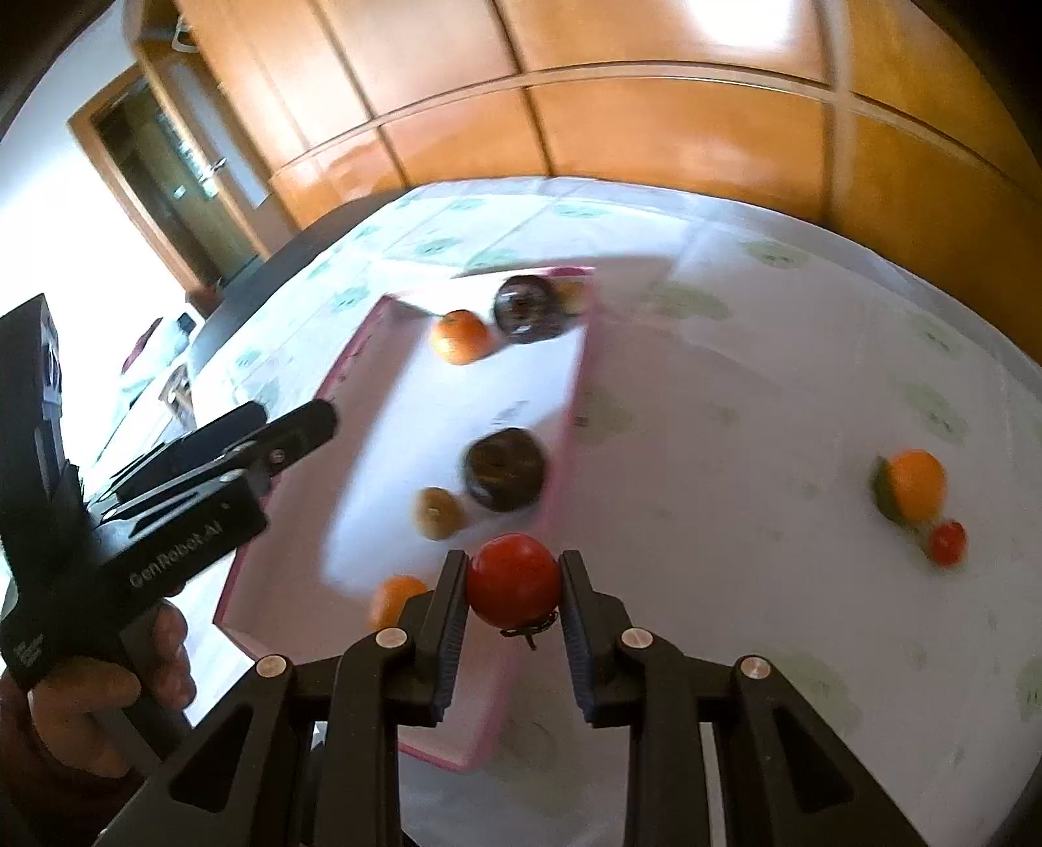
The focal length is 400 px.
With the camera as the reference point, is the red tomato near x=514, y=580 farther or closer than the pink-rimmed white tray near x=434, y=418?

closer

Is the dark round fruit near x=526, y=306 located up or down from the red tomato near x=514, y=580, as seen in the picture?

up

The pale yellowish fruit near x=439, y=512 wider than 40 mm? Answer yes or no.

no

